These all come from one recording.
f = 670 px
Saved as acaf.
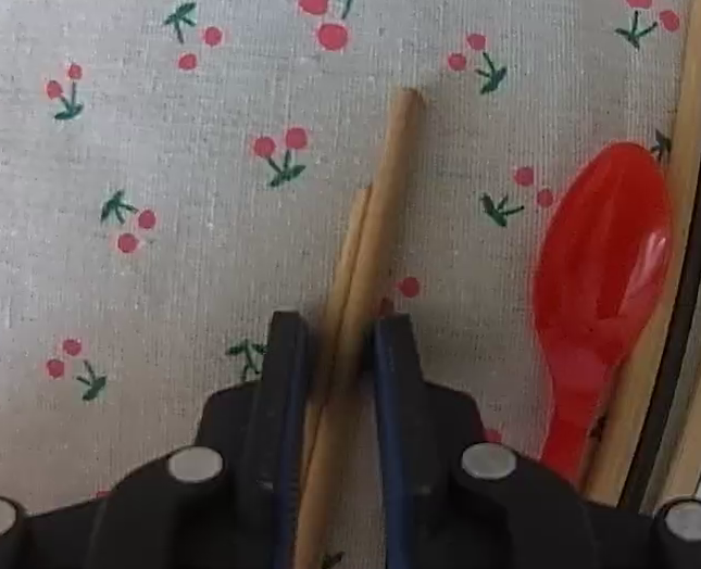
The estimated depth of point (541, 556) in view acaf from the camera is 67 millimeters.
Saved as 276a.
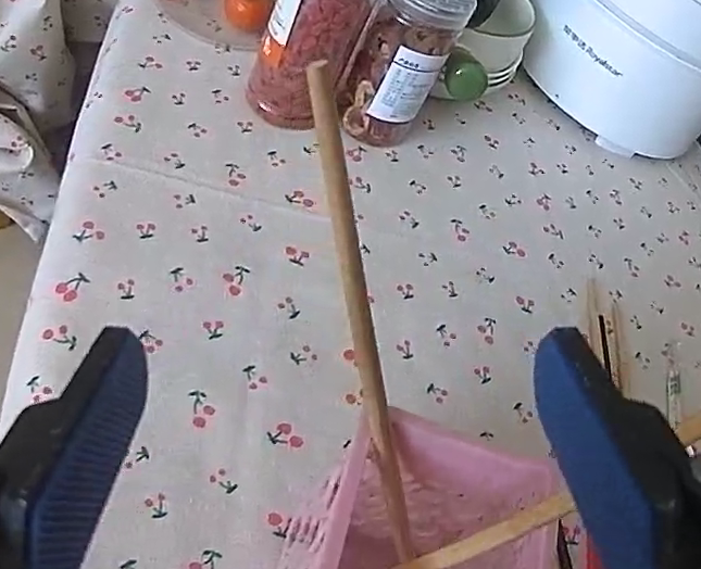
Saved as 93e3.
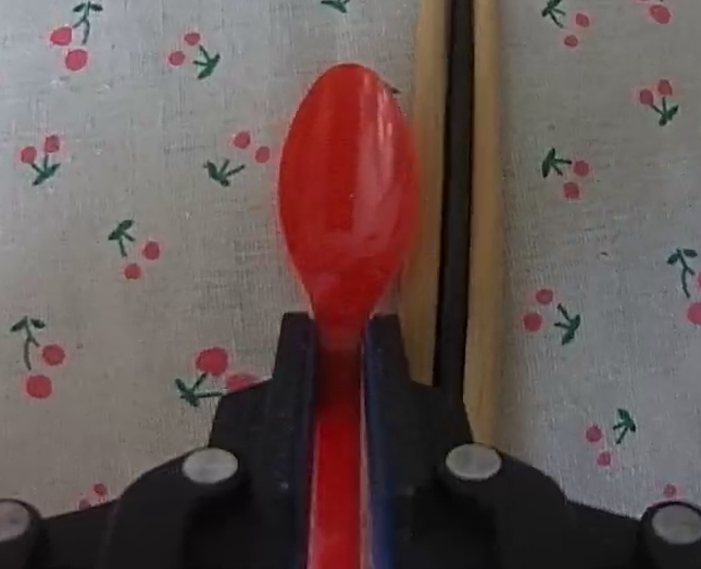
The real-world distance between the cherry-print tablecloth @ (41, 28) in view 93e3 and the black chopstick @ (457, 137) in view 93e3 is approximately 106 millimeters.
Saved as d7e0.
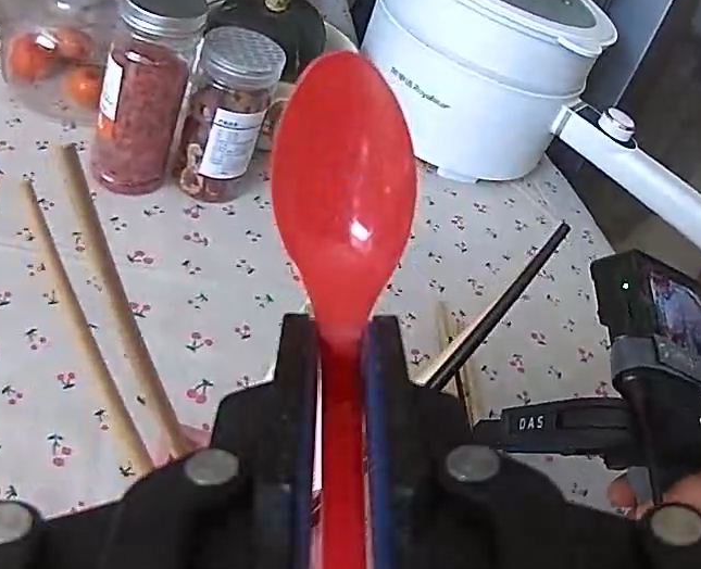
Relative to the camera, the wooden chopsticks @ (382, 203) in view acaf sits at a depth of 128 millimeters.
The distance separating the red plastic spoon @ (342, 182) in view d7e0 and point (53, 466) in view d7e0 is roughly 260 millimeters.
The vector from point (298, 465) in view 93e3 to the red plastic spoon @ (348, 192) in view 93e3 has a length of 61 millimeters.
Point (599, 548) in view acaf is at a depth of 74 millimeters.
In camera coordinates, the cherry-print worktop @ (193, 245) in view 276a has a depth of 355 millimeters.
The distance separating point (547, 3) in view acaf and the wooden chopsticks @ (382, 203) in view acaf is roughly 56 millimeters.
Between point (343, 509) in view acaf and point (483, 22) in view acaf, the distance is 104 millimeters.
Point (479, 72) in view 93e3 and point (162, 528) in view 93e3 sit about 118 millimeters from each other.
